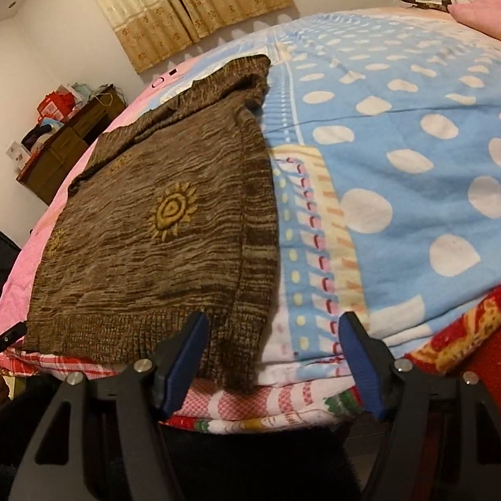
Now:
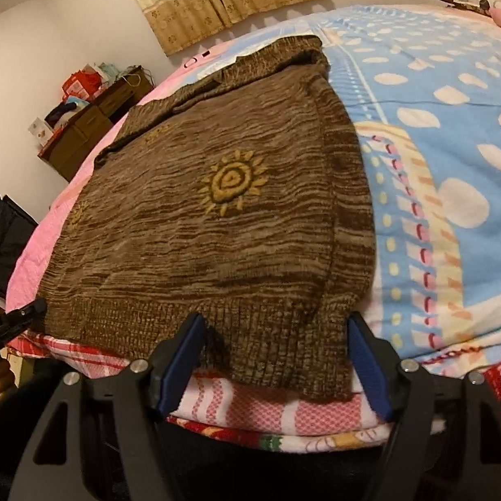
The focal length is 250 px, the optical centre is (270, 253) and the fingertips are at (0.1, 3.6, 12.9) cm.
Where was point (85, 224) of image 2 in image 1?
[62, 250]
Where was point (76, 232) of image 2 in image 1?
[55, 258]
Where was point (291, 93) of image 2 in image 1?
[225, 123]
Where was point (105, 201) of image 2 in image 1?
[78, 229]
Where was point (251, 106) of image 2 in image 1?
[194, 137]
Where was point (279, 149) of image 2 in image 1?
[208, 179]
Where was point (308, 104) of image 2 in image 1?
[235, 135]
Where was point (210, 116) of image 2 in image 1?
[162, 147]
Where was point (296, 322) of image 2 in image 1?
[209, 324]
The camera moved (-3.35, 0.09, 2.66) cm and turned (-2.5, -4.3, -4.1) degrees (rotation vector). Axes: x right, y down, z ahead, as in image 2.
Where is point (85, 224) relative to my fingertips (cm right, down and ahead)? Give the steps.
In image 1: (62, 250)
Lens distortion: too large to triangulate
Depth ≈ 23.1 cm
Right of the camera ≈ -21.4 cm
Down from the camera ≈ -3.3 cm
From the fingertips = (right, down, depth) - fingertips = (-21.4, -3.3, 23.1) - (0.1, 3.6, 12.9) = (-21.5, -6.9, 10.2) cm
Between the fingers? no
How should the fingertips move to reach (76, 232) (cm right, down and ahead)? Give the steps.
In image 1: (55, 258)
Lens distortion: too large to triangulate
Depth ≈ 23.3 cm
Right of the camera ≈ -23.2 cm
Down from the camera ≈ -2.5 cm
From the fingertips = (right, down, depth) - fingertips = (-23.2, -2.5, 23.3) - (0.1, 3.6, 12.9) = (-23.3, -6.1, 10.4) cm
Between the fingers? no
